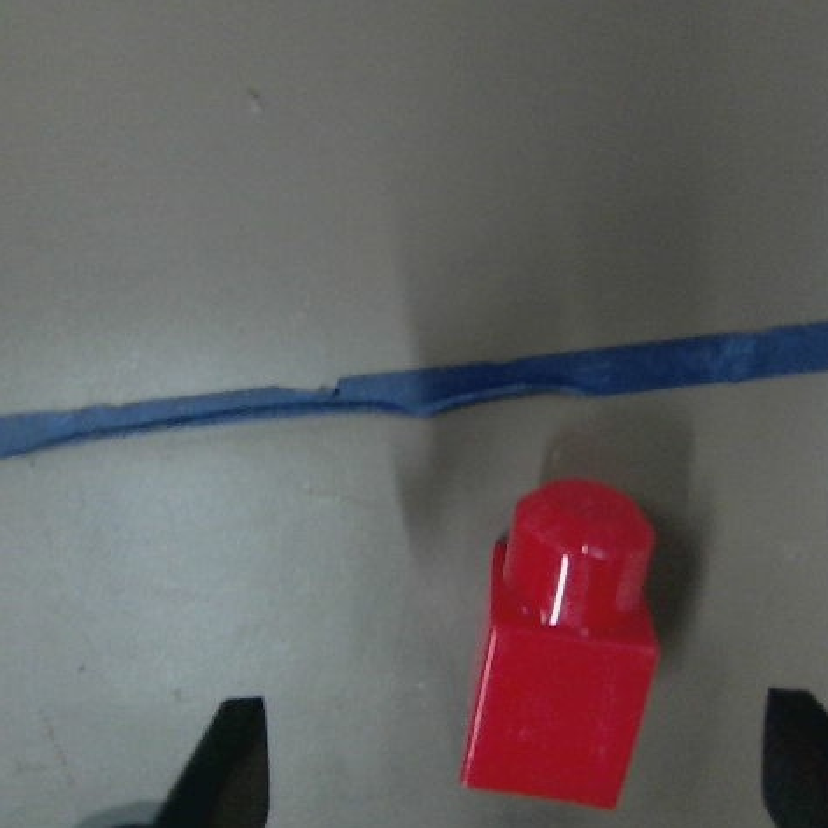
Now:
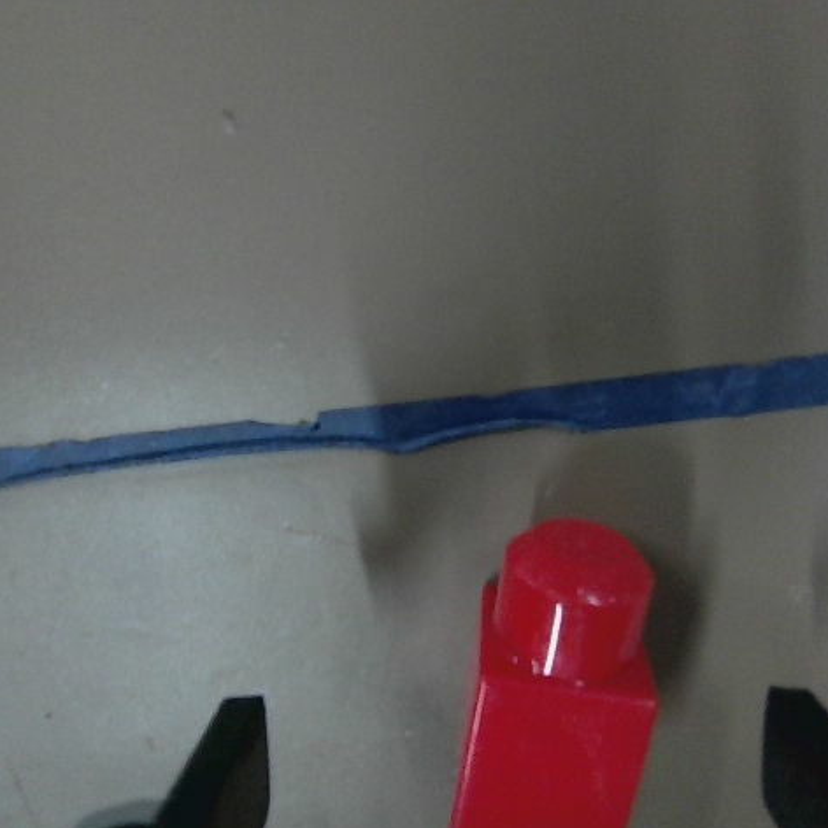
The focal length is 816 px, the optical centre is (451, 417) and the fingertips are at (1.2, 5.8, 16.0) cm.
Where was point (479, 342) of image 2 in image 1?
[492, 313]
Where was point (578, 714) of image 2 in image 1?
[582, 662]
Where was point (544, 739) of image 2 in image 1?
[550, 684]
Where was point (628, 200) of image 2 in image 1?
[636, 180]
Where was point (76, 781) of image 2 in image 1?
[106, 731]
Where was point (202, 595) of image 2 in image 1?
[228, 553]
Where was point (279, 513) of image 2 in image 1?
[301, 474]
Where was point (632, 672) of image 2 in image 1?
[634, 622]
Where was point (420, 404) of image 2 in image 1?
[434, 370]
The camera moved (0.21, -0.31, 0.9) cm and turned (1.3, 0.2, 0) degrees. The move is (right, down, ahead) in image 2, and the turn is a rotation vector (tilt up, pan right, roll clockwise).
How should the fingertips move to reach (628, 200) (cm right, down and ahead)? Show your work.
Same point in image 1: (636, 180)
Lens distortion: small
Corrected for the turn = (636, 180) rotated by (-1.3, -0.2, 0) degrees = (632, 200)
Shift in x = 632 - 628 = 4 px, too small to triangulate
Depth by eye ≈ 14.6 cm
Right of the camera = (x - centre x) × depth / focal length = (628 - 451) × 14.6 / 816 = 3.2 cm
Down from the camera = (y - centre y) × depth / focal length = (200 - 417) × 14.6 / 816 = -3.9 cm
Offset = (right, down, depth) - fingertips = (3.2, -3.9, 14.6) - (1.2, 5.8, 16.0) = (2.0, -9.7, -1.4) cm
Between the fingers? no
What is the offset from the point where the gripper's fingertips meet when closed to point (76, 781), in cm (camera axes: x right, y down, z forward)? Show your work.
Same point in image 1: (106, 731)
Lens distortion: small
Corrected for the turn = (106, 731) rotated by (-1.3, -0.2, 0) degrees = (99, 753)
Shift in y = 753 - 781 = -28 px
Pixels from centre = 753 - 417 = 336 px
Depth = (focal length × move down - pixels from centre × move ahead) / shift = (816 × (-0.31) - 336 × 0.9) / (-28) = (-252.96 - 302.4) / (-28) = -555.36 / (-28) = 19.8 cm
Right of the camera = (x - centre x) × depth / focal length = (76 - 451) × 19.8 / 816 = -9.1 cm
Down from the camera = (y - centre y) × depth / focal length = (781 - 417) × 19.8 / 816 = 8.8 cm
Offset = (right, down, depth) - fingertips = (-9.1, 8.8, 19.8) - (1.2, 5.8, 16.0) = (-10.3, 3.0, 3.8) cm
Between the fingers? no
